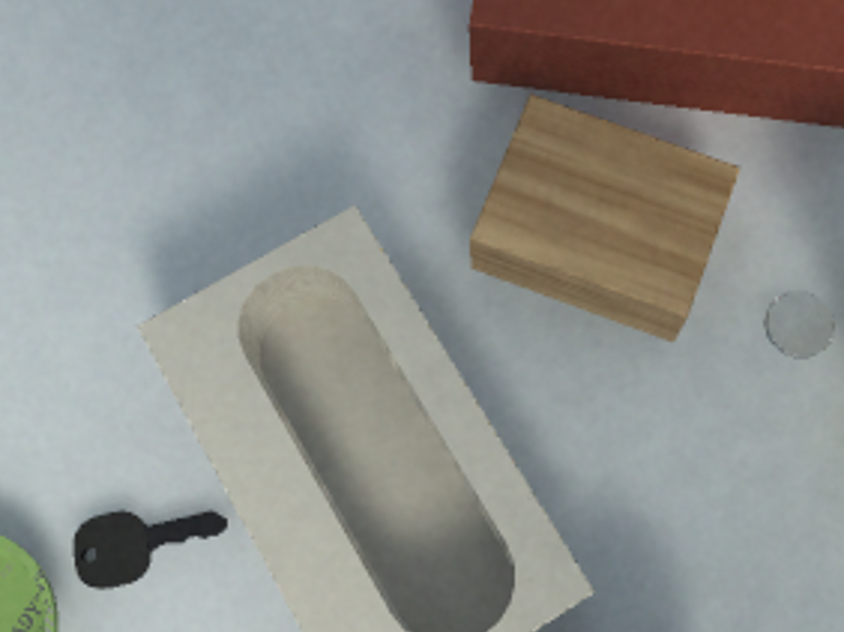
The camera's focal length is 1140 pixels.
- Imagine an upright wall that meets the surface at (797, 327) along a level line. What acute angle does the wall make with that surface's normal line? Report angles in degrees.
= 0
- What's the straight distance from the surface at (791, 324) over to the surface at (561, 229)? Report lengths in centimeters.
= 7.4
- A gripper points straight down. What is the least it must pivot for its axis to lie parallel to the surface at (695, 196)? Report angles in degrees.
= 90
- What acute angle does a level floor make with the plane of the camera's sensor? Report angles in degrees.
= 17
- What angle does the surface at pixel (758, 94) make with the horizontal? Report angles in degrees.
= 90
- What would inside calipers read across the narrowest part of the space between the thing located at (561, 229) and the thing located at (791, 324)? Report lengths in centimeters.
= 2.2
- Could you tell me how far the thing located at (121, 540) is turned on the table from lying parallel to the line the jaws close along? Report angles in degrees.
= 15
